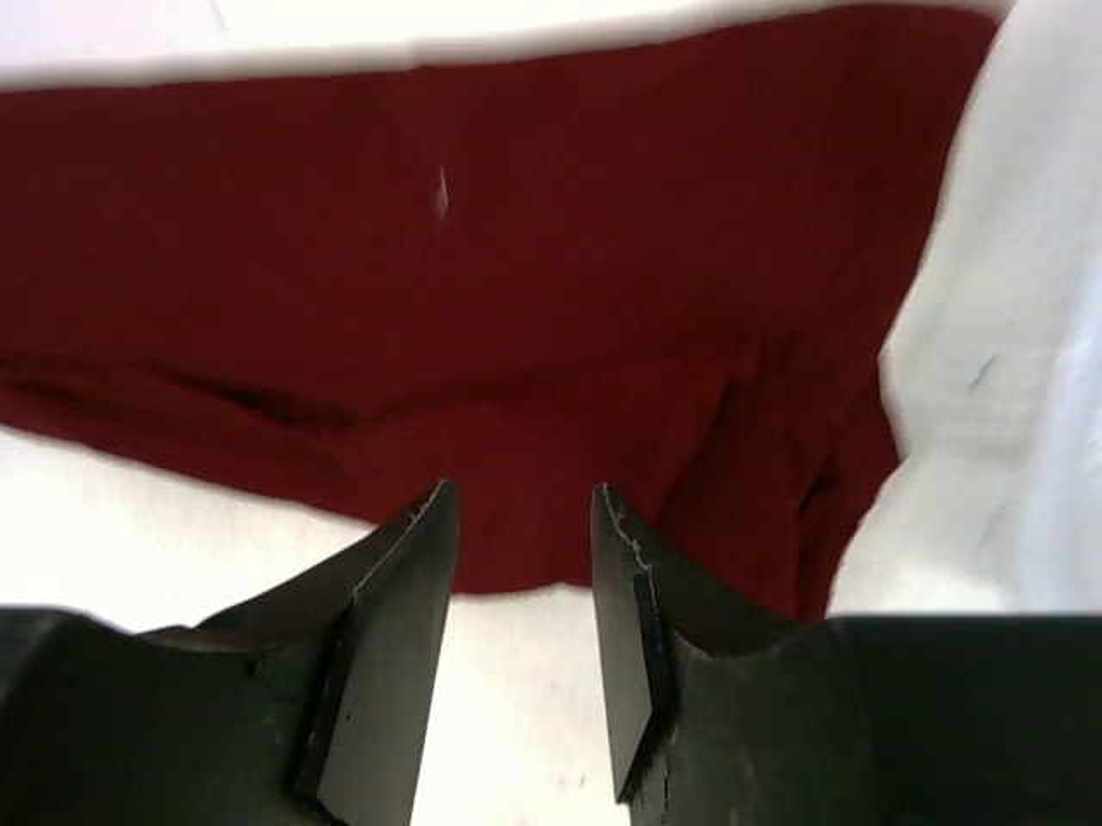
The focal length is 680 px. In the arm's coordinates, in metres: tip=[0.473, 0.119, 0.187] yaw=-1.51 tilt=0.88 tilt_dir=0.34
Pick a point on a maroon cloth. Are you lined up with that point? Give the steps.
Maroon cloth: pixel (648, 296)
Going straight down, the gripper lands at: (648, 445)
Error right in the image ≈ 0.000 m
Error up in the image ≈ 0.064 m
Image right, in the arm's axes = (cos(yaw), sin(yaw)) = (cos(-1.51), sin(-1.51)) = (0.061, -0.998)
Image up, in the arm's axes = (-sin(yaw), cos(yaw)) = (0.998, 0.061)
Move = error right · image right + error up · image up = 0.000 · (0.061, -0.998) + 0.064 · (0.998, 0.061) = (0.064, 0.004) m
New position = tip + move = (0.473, 0.119) + (0.064, 0.004) = (0.537, 0.123) m
Length of the move = √(0.064² + 0.004²) = 0.064 m
Lined up (within 0.02 m)? 0.064 ≥ 0.02, so no
